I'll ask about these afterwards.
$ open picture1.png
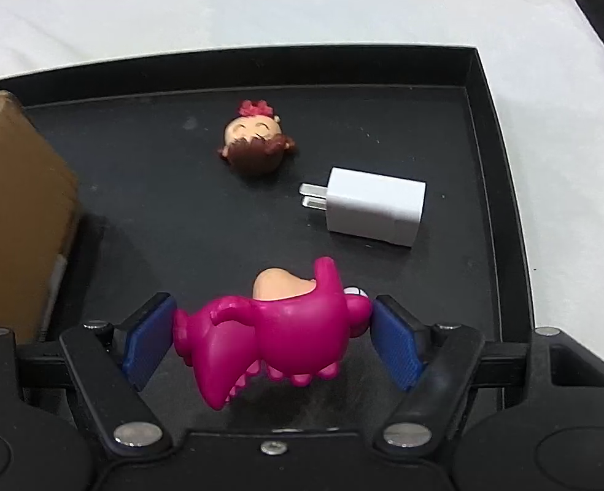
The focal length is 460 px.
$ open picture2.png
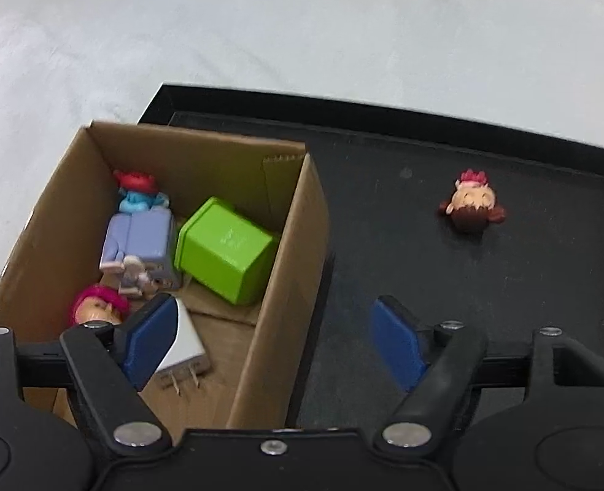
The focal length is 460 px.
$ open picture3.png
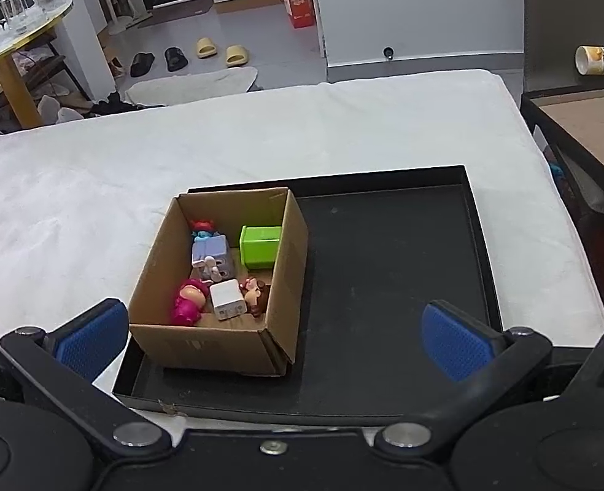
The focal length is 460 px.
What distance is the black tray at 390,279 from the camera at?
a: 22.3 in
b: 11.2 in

a

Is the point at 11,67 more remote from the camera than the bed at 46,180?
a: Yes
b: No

a

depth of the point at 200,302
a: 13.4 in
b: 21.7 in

b

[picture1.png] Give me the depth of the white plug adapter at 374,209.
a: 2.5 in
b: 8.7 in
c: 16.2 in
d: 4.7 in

b

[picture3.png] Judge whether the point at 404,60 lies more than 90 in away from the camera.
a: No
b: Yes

a

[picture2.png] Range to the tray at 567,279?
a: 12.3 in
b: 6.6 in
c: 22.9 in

a

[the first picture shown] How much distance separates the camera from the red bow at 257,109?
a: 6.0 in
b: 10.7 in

b

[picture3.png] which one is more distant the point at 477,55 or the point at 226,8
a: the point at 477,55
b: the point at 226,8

b

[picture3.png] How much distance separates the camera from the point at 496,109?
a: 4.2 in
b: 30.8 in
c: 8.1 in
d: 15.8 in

b

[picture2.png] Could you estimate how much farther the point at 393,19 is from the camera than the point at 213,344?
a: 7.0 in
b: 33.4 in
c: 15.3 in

a

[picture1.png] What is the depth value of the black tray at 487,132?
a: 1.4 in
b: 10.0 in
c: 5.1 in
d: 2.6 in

b

